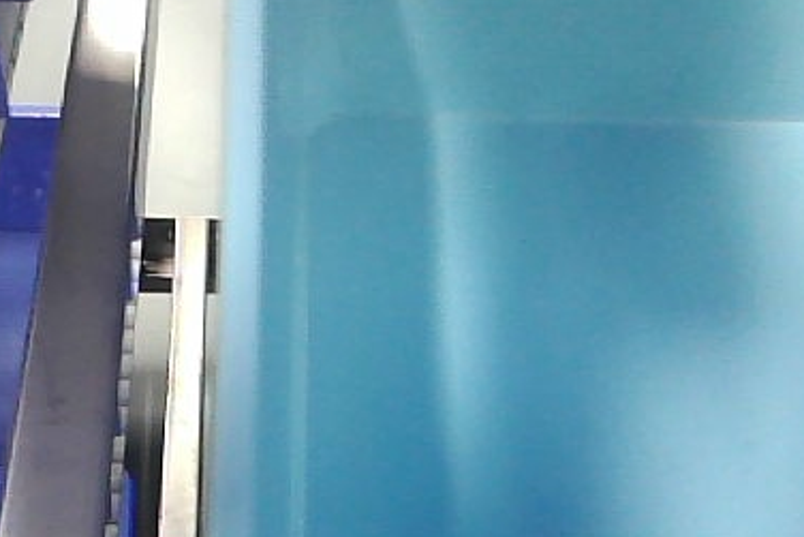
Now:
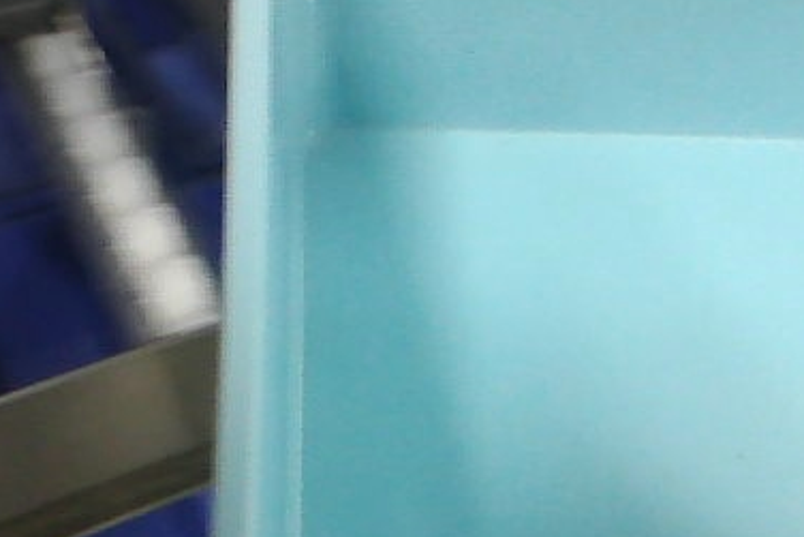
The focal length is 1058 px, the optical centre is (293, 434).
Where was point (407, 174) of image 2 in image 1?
[415, 143]
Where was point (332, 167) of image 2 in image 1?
[337, 136]
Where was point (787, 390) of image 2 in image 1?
out of view
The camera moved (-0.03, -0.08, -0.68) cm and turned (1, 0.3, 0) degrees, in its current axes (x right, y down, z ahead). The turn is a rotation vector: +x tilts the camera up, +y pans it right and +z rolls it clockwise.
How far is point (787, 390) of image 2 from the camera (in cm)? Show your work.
Same point in image 1: out of view, so can't triangulate
Depth ≈ 21.2 cm
